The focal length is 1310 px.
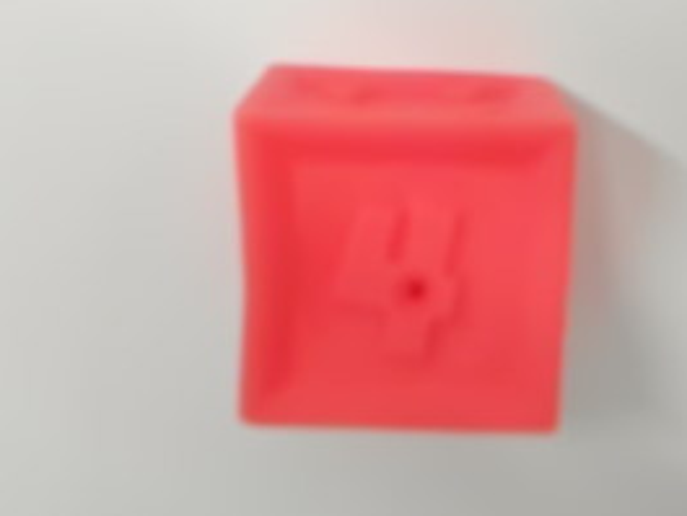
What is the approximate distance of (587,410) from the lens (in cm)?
26.2

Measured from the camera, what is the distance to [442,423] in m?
0.213

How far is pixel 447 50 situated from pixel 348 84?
0.088ft

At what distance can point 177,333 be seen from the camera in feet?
0.861

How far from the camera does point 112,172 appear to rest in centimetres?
25.4

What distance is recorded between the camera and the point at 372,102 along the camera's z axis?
21.3 cm

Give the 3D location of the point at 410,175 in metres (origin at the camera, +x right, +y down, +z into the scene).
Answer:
(0.011, -0.013, 0.207)

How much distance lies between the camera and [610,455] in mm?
265

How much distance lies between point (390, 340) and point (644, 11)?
8.1 cm

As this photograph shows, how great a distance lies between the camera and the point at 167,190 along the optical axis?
254 millimetres

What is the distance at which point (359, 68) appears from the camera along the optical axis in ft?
0.799

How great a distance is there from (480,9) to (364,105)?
4.4 cm

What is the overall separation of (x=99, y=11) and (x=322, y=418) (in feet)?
0.290

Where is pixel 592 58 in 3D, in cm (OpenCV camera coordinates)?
(4.6, -3.7, 24.3)

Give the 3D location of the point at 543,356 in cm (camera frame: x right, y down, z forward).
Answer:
(3.2, 1.6, 21.1)

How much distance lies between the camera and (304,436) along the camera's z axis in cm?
26.7

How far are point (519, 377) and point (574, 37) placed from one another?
0.069 metres

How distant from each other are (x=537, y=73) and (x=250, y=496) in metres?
0.104
